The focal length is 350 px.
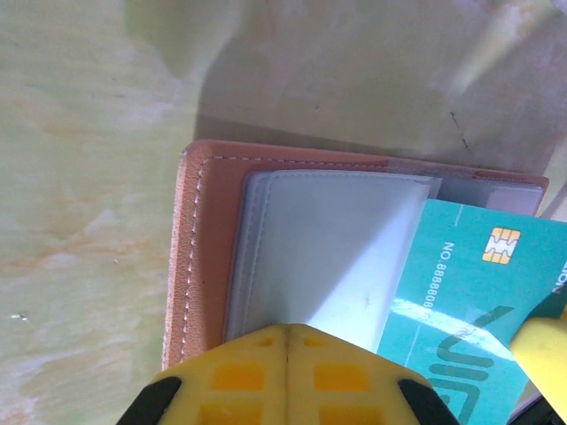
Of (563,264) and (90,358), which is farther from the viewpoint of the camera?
(563,264)

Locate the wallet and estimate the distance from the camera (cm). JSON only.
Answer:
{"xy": [190, 257], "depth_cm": 7.3}

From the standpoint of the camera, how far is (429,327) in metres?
0.112

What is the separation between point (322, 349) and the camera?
76 mm

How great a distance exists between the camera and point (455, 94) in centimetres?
10.7

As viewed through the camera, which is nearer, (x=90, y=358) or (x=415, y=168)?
(x=90, y=358)

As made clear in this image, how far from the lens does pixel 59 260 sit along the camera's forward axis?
0.213ft

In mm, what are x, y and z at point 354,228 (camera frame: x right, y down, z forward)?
(19, 4, 94)

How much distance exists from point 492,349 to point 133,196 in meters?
0.116

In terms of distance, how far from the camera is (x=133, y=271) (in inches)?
2.88

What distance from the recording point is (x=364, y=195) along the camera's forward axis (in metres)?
0.091

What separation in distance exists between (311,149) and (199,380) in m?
0.055

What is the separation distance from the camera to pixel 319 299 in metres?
0.096

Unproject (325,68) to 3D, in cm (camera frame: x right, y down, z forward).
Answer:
(1.0, -3.3, 8.0)

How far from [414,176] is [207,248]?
0.062 meters

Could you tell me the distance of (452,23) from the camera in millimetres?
96

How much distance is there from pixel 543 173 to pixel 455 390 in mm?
108

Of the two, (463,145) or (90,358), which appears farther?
(463,145)
